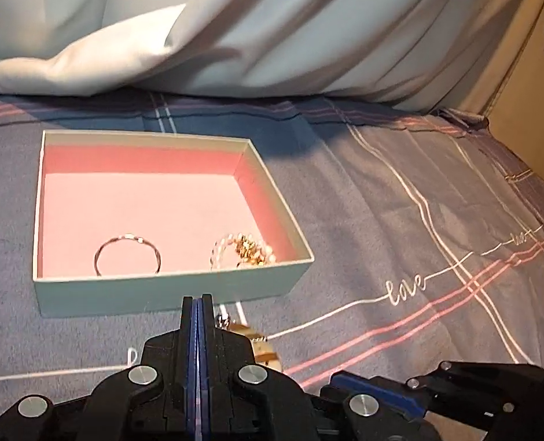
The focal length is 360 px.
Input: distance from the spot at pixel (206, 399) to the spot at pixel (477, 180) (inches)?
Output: 28.2
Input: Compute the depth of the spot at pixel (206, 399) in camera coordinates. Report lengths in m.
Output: 0.075
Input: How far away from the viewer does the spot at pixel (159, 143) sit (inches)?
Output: 12.3
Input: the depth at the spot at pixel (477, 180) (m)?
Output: 0.632
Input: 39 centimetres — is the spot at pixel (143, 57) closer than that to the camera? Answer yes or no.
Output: yes
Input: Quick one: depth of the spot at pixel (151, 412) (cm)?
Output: 6.9
